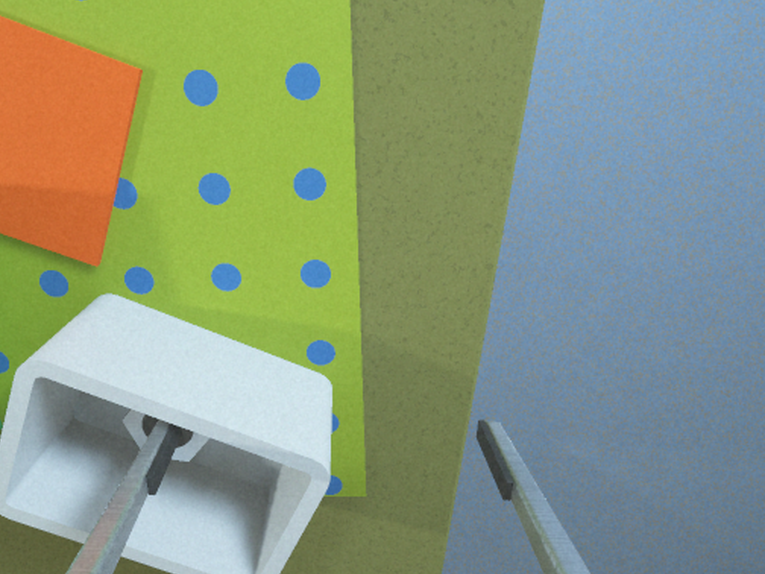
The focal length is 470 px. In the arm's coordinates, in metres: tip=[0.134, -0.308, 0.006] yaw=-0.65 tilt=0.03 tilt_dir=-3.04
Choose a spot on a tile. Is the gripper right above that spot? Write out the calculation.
Tile: at (14, 126)
Spot straight below the gripper: (330, 362)
Gap right in the image ≈ -0.112 m
Gap up in the image ≈ 0.097 m
Image right, in the arm's axes = (cos(yaw), sin(yaw)) = (cos(-0.65), sin(-0.65)) = (0.796, -0.605)
Image up, in the arm's axes = (-sin(yaw), cos(yaw)) = (0.605, 0.796)
Move = gap right × image right + gap up × image up = -0.112 × (0.796, -0.605) + 0.097 × (0.605, 0.796) = (-0.030, 0.145) m
Target = tip + move = (0.134, -0.308) + (-0.030, 0.145) = (0.104, -0.163) m
Length of the move = √((-0.030)² + 0.145²) = 0.148 m
Lined up (within 0.02 m)? 0.148 ≥ 0.02, so no
